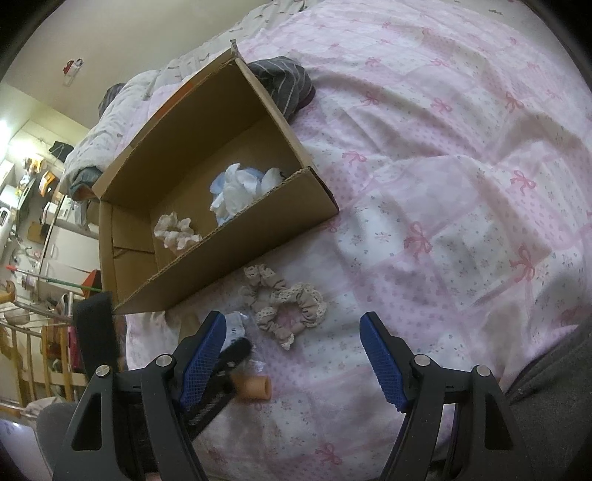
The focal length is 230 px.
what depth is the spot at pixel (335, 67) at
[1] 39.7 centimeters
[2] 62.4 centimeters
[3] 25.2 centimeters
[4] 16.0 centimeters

3

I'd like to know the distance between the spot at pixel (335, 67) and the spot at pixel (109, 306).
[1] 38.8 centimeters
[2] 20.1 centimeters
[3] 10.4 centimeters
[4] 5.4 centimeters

1

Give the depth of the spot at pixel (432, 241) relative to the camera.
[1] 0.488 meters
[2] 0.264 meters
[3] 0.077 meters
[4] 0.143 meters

4

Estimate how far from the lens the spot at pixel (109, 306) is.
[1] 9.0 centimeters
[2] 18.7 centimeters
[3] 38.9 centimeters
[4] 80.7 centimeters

1

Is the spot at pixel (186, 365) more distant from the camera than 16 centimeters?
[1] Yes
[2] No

2

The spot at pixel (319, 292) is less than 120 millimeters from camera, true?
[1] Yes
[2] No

2

